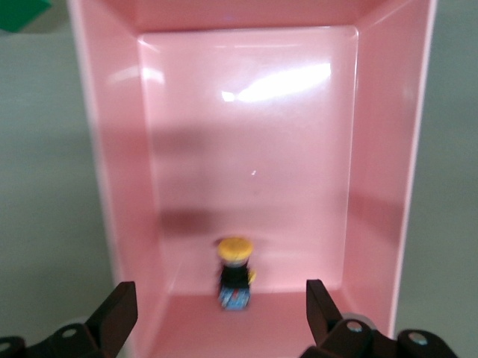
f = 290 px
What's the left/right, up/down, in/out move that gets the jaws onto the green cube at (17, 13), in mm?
190 millimeters left, 199 millimeters up and 123 millimeters forward.

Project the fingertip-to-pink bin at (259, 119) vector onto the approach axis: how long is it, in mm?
About 149 millimeters.

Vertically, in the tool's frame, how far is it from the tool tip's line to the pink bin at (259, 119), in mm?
106 millimeters up.

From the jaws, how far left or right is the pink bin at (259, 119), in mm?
32 millimeters right.

